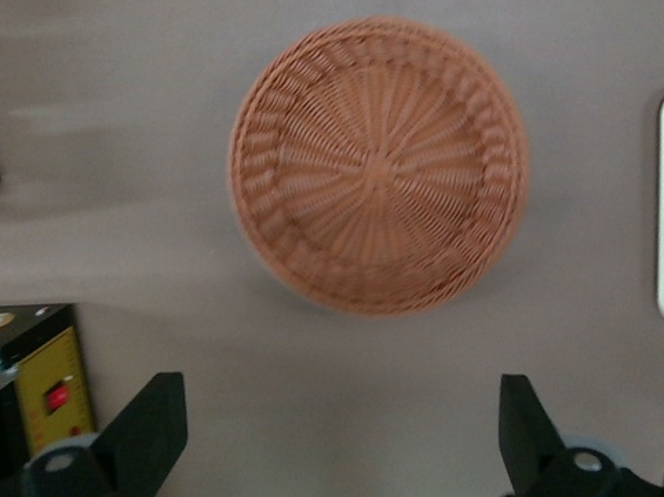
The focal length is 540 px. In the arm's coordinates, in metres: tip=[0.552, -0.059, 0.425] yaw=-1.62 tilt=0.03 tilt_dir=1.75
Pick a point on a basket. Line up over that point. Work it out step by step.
Basket: at (379, 165)
Spot straight below the gripper: (385, 193)
Offset right in the picture ≈ -0.005 m
Offset up in the picture ≈ 0.029 m
Picture right, in the arm's axes = (cos(yaw), sin(yaw)) = (cos(-1.62), sin(-1.62)) = (-0.049, -0.999)
Picture up, in the arm's axes = (-sin(yaw), cos(yaw)) = (0.999, -0.049)
Move = offset right × picture right + offset up × picture up = -0.005 × (-0.049, -0.999) + 0.029 × (0.999, -0.049) = (0.029, 0.004) m
New position = tip + move = (0.552, -0.059) + (0.029, 0.004) = (0.581, -0.055) m
Length of the move = √(0.029² + 0.004²) = 0.029 m
Lined up to begin with (within 0.02 m)? 0.029 ≥ 0.02, so no
